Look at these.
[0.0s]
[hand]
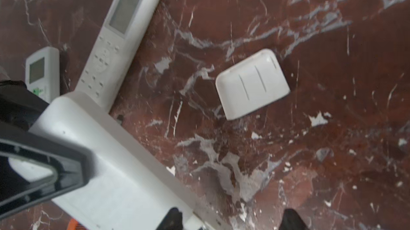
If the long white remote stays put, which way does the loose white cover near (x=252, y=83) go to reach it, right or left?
Left

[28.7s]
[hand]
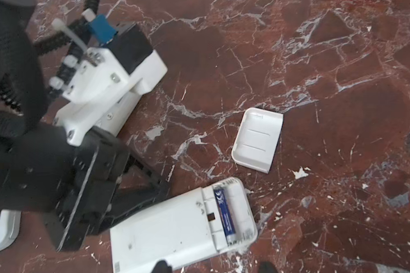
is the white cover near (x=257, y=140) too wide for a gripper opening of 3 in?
No

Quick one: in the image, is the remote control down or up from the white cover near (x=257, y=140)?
Down

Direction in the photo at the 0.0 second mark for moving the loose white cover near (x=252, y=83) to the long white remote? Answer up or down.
Up

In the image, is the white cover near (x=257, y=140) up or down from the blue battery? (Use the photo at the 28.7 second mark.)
Up

